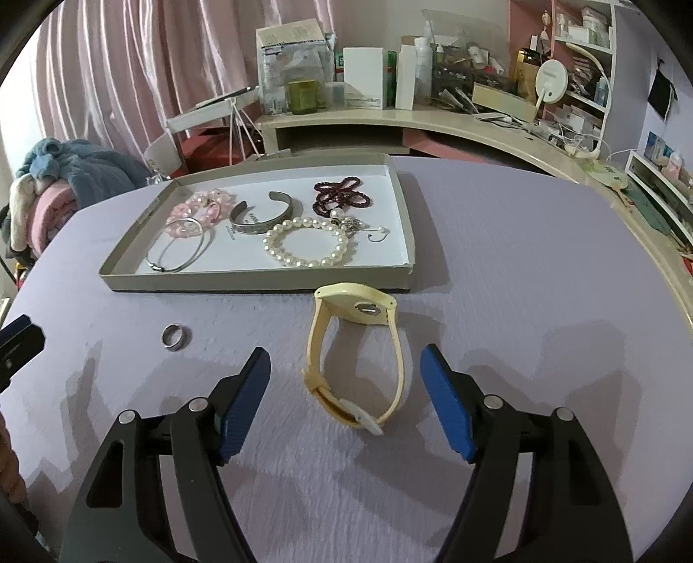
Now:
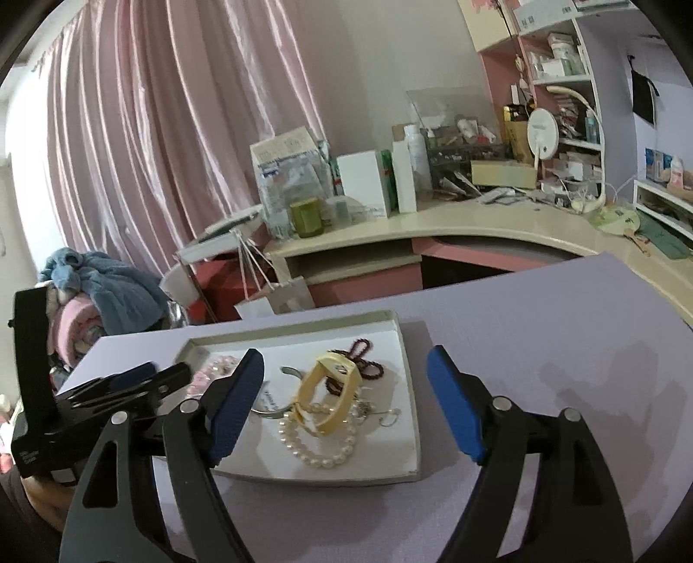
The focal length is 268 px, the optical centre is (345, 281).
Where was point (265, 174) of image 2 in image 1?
[268, 54]
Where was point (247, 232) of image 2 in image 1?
[241, 103]
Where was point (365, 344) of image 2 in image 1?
[355, 181]
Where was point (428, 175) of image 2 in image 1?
[429, 84]
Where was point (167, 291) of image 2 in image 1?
[149, 159]
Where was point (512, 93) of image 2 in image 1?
[531, 41]
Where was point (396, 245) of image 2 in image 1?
[387, 133]
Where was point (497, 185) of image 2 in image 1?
[496, 109]
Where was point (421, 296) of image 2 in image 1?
[413, 161]
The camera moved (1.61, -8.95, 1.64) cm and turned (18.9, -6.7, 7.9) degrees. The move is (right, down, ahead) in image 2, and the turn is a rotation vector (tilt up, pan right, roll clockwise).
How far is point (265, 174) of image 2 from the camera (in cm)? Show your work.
Same point in image 1: (268, 54)
Lens distortion: too large to triangulate
Depth ~ 73.3 cm
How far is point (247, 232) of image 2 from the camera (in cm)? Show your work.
Same point in image 1: (241, 103)
Lens distortion: too large to triangulate
Depth ~ 64.3 cm
